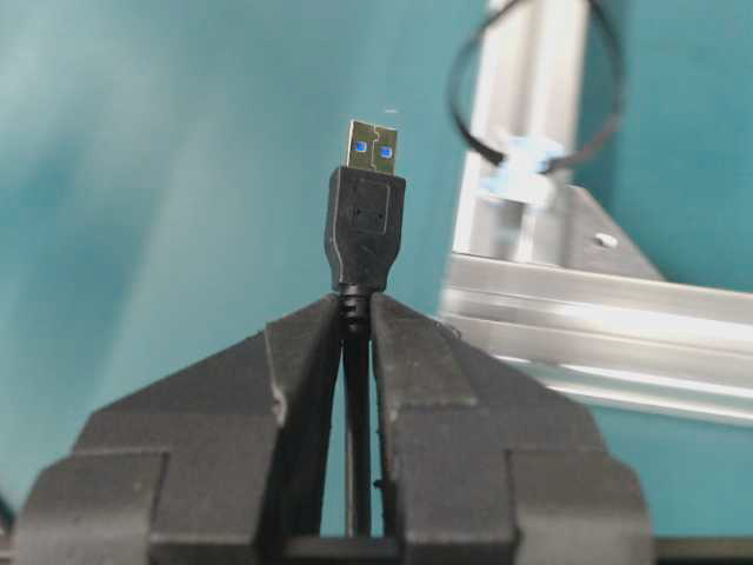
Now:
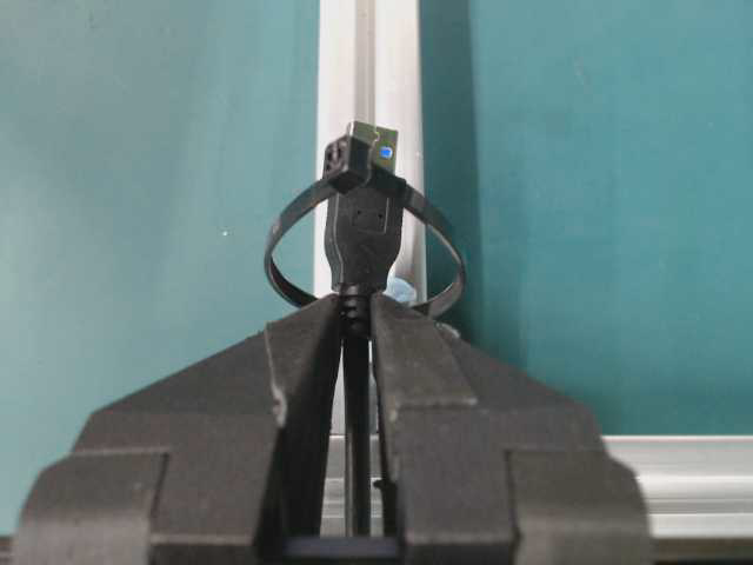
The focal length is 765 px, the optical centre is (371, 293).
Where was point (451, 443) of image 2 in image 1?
on the gripper
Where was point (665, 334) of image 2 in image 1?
out of view
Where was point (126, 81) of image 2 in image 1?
out of view
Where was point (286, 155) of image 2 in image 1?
[448, 53]
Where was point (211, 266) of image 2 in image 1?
hidden
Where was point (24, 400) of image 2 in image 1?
[205, 219]
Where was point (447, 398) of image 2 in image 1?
on the gripper
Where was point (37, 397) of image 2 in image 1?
[216, 218]
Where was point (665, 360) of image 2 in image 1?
out of view
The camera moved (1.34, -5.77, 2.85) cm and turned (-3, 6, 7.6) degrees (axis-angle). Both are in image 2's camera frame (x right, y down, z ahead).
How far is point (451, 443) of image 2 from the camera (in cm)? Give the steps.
Match in image 1: it moves with the camera, so can't triangulate
Depth ~ 7.5 cm
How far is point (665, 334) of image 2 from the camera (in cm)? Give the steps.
Match in image 1: out of view, so can't triangulate
Depth ~ 22.5 cm
